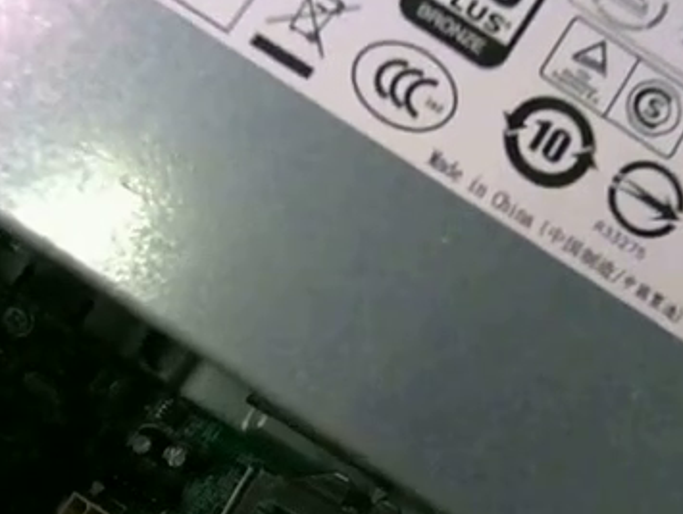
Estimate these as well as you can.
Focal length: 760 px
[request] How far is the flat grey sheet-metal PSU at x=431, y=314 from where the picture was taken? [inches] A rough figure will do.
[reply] 2 in
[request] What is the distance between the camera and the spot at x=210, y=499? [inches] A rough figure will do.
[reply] 7 in
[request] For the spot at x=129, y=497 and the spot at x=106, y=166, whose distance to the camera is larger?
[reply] The spot at x=129, y=497
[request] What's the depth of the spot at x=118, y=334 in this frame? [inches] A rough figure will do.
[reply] 8 in
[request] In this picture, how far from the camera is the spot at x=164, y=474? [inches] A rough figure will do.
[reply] 7 in
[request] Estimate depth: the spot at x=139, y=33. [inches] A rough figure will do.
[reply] 2 in
